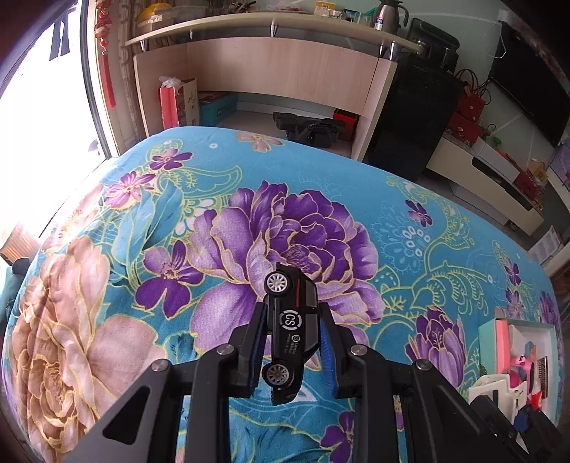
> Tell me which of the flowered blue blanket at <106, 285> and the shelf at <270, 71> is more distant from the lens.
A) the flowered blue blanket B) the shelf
B
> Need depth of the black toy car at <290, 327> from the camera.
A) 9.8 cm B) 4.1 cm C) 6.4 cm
A
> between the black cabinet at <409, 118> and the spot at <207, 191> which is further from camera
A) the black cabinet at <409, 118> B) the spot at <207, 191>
A
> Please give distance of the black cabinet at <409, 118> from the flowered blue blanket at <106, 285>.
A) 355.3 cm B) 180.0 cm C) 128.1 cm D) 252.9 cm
C
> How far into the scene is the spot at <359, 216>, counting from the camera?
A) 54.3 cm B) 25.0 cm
B
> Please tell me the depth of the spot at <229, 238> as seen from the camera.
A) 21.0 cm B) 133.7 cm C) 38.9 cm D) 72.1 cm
A
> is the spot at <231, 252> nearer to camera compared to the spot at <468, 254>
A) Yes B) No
A
